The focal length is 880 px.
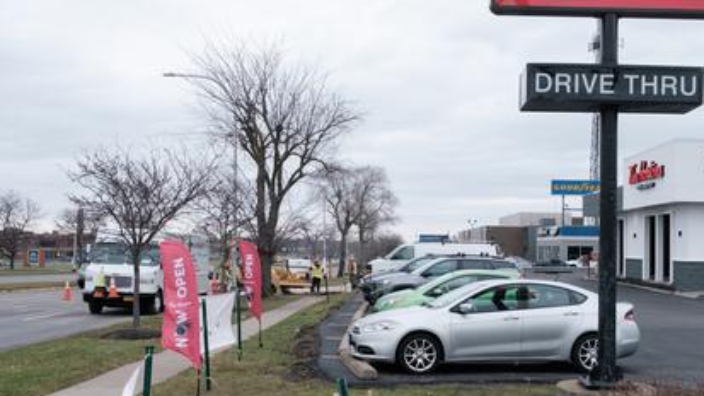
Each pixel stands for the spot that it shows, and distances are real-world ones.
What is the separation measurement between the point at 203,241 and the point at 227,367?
21476mm

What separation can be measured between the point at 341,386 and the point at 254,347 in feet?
39.1

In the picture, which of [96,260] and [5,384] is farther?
[96,260]

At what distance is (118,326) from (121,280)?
18.4 feet

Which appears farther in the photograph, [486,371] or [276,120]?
[276,120]

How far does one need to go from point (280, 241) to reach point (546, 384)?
22.2 meters

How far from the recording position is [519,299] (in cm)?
1288

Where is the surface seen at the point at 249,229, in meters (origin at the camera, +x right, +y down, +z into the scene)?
(-3.64, 1.13, 32.16)

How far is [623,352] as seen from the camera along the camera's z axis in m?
12.6

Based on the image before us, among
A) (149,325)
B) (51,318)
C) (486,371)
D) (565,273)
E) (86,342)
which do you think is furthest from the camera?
(565,273)

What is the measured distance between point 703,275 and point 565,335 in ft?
73.7

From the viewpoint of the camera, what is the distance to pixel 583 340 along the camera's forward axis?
12713 mm

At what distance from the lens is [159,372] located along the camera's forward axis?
1329 centimetres

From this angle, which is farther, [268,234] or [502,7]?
[268,234]

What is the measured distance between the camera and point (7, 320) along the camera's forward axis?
23.7 meters

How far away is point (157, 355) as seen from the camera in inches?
613

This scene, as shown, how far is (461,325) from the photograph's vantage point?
1262 cm

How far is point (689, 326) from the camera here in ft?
65.3

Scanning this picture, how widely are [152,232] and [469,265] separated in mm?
8704

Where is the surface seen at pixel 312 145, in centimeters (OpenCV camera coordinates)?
(-140, -188, 3212)

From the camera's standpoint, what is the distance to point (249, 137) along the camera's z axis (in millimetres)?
31147

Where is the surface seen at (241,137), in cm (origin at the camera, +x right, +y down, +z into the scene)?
(-383, -211, 3108)

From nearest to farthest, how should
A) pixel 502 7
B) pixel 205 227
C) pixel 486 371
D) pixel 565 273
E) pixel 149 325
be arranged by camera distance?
pixel 502 7, pixel 486 371, pixel 149 325, pixel 205 227, pixel 565 273
